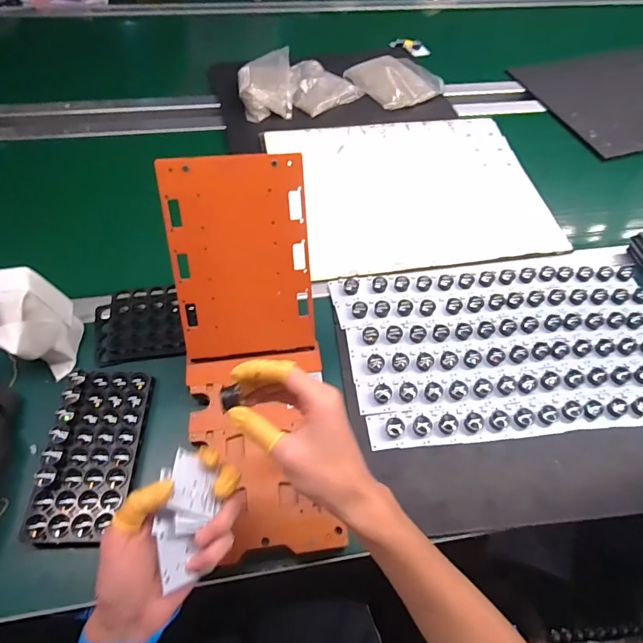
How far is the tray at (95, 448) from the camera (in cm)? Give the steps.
Edge pixels: (108, 372), (65, 545)
Real size ≈ 20.6 cm
Size in pixels = √((108 − 65)² + (545 − 372)²) = 178 px
Focal length ≈ 430 px
Distance from the camera = focal length × real size ÷ size in pixels = 430 × 20.6 ÷ 178 = 49.8 cm
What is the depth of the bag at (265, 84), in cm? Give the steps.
Edge pixels: (286, 46), (286, 119)
Real size ≈ 15.2 cm
Size in pixels = 119 − 46 = 73 px
Distance from the camera = focal length × real size ÷ size in pixels = 430 × 15.2 ÷ 73 = 89.5 cm
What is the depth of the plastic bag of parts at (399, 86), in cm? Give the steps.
Edge pixels: (343, 74), (444, 91)
Real size ≈ 22.9 cm
Size in pixels = √((444 − 343)² + (91 − 74)²) = 102 px
Distance from the camera = focal length × real size ÷ size in pixels = 430 × 22.9 ÷ 102 = 96.5 cm
